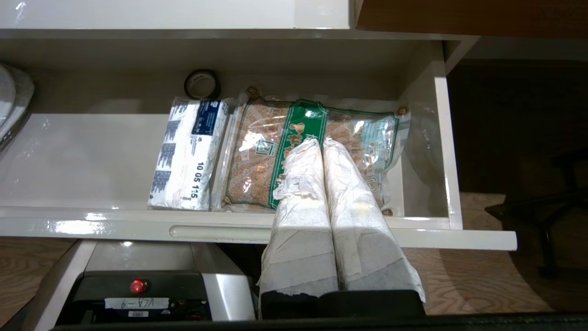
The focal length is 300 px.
### Tell me the distance from the viewpoint to the sachets at (x=257, y=156).
A. 21.6 cm
B. 46.7 cm
B. 46.7 cm

### Find the depth of pixel (x=397, y=156).
A. 21.2 cm
B. 45.4 cm
C. 9.9 cm
D. 4.6 cm
B. 45.4 cm

### distance from camera to the tissue pack at (x=188, y=156)?
A. 46.4 cm
B. 22.6 cm
A. 46.4 cm

### what's the gap in depth from pixel (x=446, y=190) to pixel (x=147, y=162)
A. 30.6 cm
B. 15.9 cm
C. 113.7 cm
D. 59.0 cm
B. 15.9 cm

### How far is the sachets at (x=257, y=156) located from the tissue pack at (x=188, y=156)?
A. 10.9 cm
B. 6.7 cm
A. 10.9 cm

### Depth to pixel (x=267, y=35), please.
A. 18.4 cm
B. 35.0 cm
B. 35.0 cm

### how far away is pixel (x=527, y=57) from the camera in this shot
A. 15.8 cm
B. 100.7 cm
C. 54.3 cm
D. 29.3 cm
B. 100.7 cm

